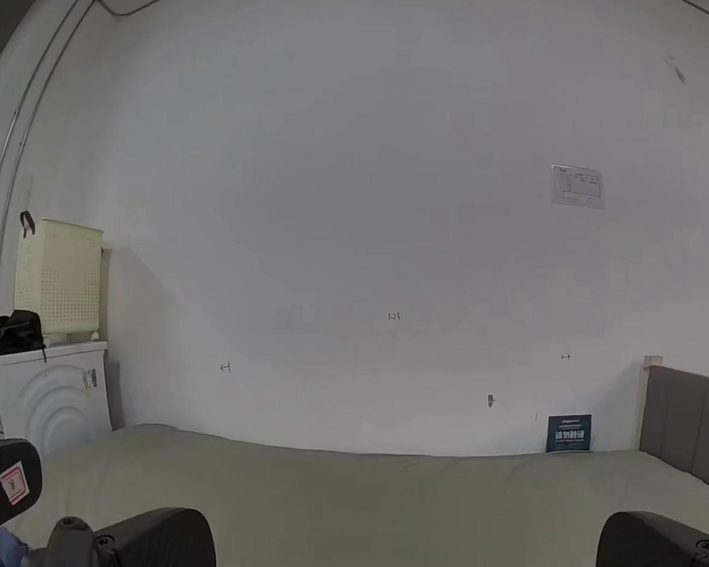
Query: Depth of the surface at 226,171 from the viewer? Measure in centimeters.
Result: Roughly 131.8 cm
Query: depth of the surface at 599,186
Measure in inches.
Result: Roughly 41.4 in
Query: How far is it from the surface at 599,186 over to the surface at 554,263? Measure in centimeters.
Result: Roughly 38.2 cm
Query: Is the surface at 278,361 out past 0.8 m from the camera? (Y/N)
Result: Y
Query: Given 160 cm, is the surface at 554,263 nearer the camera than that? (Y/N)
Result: Y
